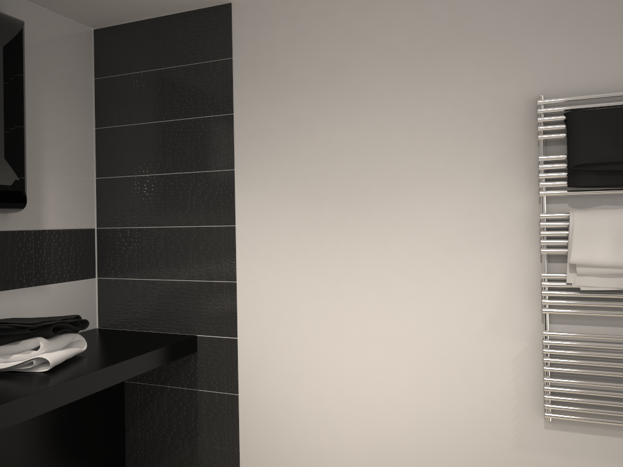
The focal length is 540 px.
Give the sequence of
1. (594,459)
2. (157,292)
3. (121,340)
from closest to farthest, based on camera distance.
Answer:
(594,459), (121,340), (157,292)

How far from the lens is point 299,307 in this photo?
2560 millimetres

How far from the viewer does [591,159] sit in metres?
1.97

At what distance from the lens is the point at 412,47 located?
2362 millimetres

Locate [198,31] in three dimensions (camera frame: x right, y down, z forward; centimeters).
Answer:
(-58, -95, 277)

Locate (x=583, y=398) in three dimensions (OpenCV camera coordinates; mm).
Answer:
(1046, 703, 2073)

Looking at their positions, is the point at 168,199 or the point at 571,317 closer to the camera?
the point at 571,317

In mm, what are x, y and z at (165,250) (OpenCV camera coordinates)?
(-769, 182, 2845)

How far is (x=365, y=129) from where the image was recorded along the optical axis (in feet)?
8.01

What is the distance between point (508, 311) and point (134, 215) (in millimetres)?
1942

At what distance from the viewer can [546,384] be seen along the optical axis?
213cm

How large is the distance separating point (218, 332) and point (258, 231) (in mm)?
556

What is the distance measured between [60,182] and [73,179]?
0.09 metres

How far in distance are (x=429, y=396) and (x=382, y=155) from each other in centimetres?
107

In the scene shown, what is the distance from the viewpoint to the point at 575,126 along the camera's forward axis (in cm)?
201

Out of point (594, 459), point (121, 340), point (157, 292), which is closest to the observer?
point (594, 459)

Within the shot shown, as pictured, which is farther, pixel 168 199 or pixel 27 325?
pixel 168 199

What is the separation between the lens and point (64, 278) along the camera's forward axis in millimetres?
2810

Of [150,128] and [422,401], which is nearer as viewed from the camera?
[422,401]

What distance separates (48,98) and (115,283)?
103 centimetres

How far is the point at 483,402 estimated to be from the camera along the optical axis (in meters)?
2.24

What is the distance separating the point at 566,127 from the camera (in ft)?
6.87

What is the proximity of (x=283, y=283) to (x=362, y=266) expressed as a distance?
1.34 ft
